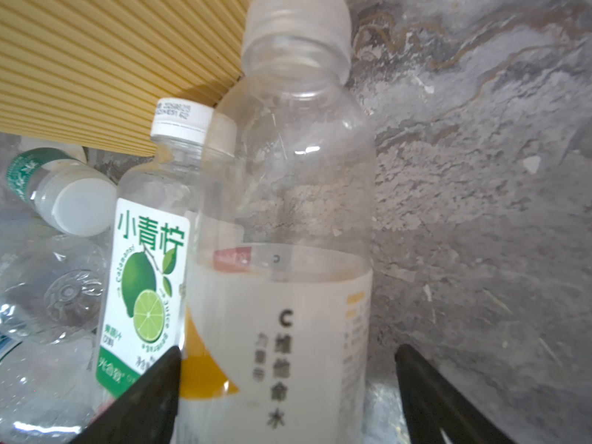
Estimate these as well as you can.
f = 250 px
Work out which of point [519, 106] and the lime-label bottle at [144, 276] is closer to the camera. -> point [519, 106]
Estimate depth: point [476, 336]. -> 10.0 cm
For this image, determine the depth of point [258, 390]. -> 6.4 cm
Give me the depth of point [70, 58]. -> 8.9 cm
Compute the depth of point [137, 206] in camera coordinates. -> 11.5 cm
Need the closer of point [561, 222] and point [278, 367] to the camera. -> point [278, 367]
